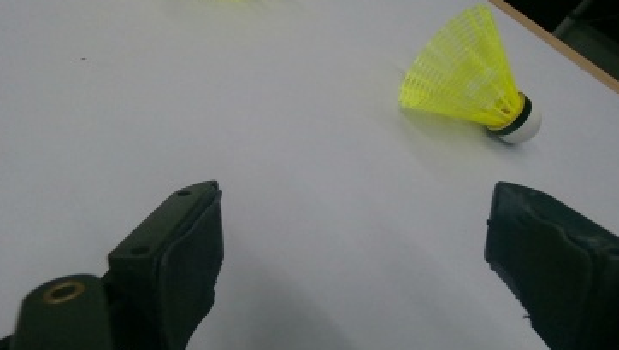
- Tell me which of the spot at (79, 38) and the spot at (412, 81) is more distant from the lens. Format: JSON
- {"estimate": "spot at (412, 81)"}
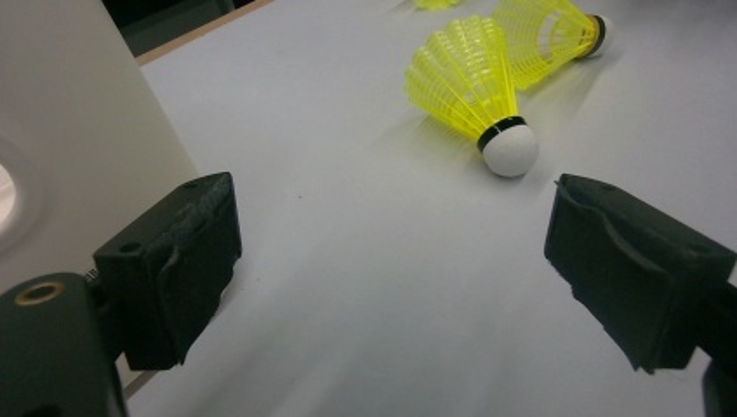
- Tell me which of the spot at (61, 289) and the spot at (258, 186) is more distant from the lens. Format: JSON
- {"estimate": "spot at (258, 186)"}
